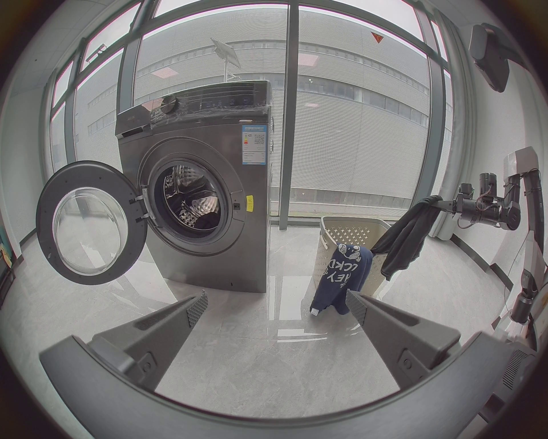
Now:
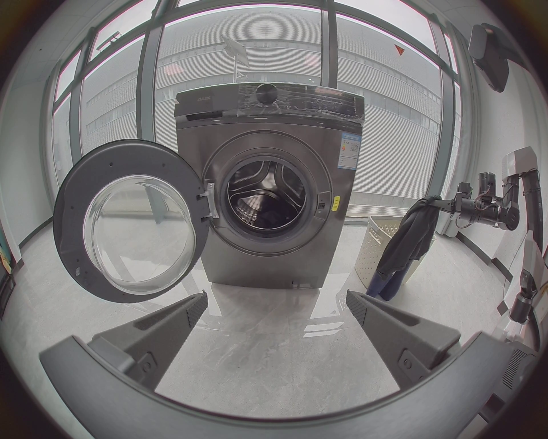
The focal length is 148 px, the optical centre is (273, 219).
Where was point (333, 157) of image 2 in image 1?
[237, 155]
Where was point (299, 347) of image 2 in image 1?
[225, 349]
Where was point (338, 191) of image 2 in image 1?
[251, 190]
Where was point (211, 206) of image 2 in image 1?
[148, 208]
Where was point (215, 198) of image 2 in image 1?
[150, 201]
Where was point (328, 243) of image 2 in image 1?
[255, 246]
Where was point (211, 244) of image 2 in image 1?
[155, 242]
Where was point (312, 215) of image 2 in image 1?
[230, 216]
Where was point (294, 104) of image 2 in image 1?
[190, 109]
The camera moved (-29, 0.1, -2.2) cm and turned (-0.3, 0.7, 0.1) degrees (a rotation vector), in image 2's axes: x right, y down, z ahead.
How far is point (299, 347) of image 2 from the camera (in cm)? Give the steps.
Same point in image 1: (225, 349)
Lens distortion: too large to triangulate
Depth ≈ 45.9 cm
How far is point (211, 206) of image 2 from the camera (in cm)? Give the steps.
Same point in image 1: (148, 208)
Lens distortion: too large to triangulate
Depth ≈ 50.5 cm
